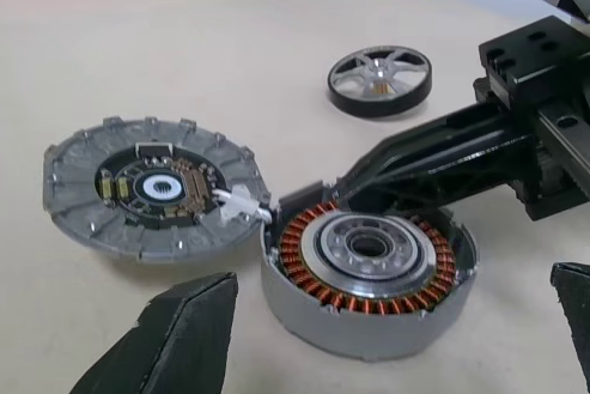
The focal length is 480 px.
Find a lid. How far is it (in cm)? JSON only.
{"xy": [151, 191], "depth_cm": 17.9}
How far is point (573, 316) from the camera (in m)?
0.097
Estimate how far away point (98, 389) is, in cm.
6.3
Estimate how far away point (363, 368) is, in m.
0.177
